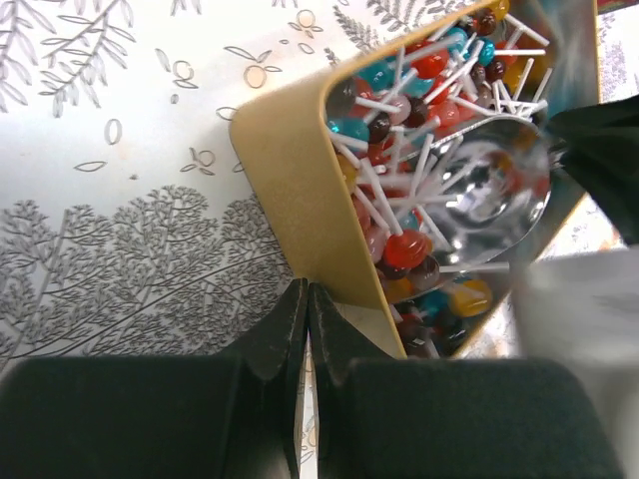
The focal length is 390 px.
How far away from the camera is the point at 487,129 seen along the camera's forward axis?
16.6 cm

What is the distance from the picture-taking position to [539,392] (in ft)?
0.10

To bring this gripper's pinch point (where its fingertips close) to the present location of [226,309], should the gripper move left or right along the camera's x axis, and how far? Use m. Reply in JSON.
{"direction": "left", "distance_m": 0.030}

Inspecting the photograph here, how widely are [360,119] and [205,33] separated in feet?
0.20

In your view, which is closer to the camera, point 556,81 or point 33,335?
point 33,335

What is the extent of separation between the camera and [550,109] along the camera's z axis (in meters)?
0.21

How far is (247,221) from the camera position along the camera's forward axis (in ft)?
0.48

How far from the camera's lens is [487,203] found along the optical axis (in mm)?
179

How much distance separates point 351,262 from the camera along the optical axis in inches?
4.77

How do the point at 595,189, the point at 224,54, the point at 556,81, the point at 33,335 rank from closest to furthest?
the point at 33,335, the point at 224,54, the point at 595,189, the point at 556,81

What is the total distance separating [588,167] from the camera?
15.7cm

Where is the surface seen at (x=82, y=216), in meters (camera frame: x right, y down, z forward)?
(-0.067, -0.008, 0.113)

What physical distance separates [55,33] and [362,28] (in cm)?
11.8

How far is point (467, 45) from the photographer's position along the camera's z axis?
0.593 ft

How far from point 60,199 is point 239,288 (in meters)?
0.07

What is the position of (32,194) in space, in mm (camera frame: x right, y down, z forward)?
(-76, -13, 106)

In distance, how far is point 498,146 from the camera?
0.562ft

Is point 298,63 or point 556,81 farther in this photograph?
point 556,81

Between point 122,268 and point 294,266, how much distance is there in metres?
0.06

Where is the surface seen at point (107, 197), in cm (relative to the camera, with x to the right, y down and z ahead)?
(-6.1, -1.4, 11.7)

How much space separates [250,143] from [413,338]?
0.10 m

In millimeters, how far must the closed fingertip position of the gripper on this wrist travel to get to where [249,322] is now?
26

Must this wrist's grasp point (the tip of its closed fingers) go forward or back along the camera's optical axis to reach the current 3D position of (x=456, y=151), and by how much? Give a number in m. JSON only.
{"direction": "forward", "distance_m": 0.019}

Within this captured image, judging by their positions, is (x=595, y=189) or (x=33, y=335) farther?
(x=595, y=189)

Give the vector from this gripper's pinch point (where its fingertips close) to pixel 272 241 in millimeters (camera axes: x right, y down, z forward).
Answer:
(-14, -18, 5)

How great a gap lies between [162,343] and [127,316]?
1.6 centimetres

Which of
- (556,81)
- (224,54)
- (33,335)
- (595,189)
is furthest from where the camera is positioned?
(556,81)
